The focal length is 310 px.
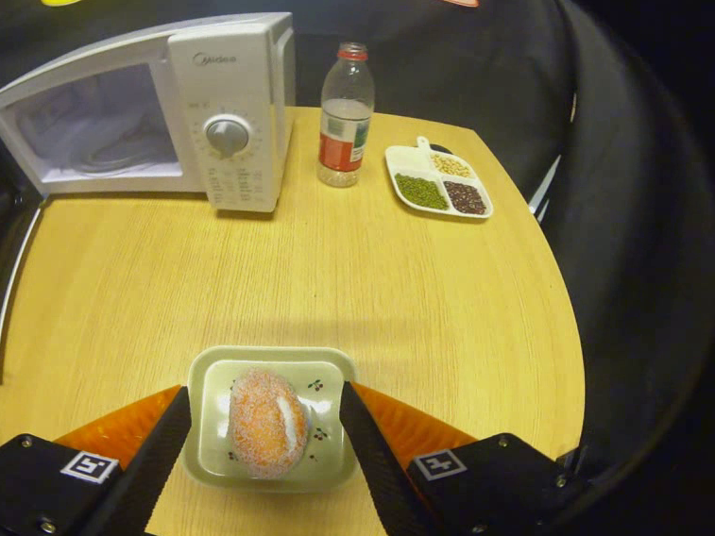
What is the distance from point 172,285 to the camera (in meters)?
0.264

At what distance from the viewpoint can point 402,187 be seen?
0.397 metres

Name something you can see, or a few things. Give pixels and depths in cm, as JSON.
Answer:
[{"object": "plate", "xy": [270, 374], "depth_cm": 21.3}, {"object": "tabletop", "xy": [300, 270], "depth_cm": 30.7}]

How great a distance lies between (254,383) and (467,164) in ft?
1.565

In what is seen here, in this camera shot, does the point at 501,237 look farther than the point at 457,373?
Yes

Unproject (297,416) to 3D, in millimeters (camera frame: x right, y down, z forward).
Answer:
(-35, 122, 192)

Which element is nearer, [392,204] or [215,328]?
[215,328]

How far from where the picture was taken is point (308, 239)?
13.05 inches

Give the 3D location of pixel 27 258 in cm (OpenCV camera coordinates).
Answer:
(-43.2, -1.6, 22.1)

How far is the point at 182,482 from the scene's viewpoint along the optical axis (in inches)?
6.40

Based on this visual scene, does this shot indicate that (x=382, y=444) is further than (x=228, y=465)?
No

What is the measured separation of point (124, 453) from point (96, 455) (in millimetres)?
12

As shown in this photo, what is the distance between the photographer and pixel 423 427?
0.357ft

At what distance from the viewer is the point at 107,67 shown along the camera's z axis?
0.141 meters

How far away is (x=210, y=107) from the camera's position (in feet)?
0.629

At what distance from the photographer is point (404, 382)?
262mm

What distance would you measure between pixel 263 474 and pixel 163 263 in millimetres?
257

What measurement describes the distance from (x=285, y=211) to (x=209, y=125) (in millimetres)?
159
